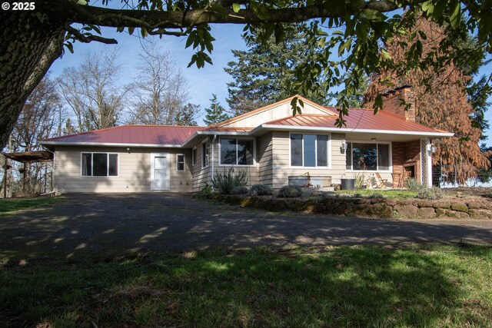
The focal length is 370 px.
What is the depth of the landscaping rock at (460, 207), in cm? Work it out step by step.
Edges: (450, 205), (468, 208)
Actual size ≈ 40.6 cm
Size in pixels = sqrt((468 - 450)^2 + (208 - 205)^2) = 18 px
Distance from the camera = focal length * actual size / size in pixels = 370 * 40.6 / 18 = 834.6 cm
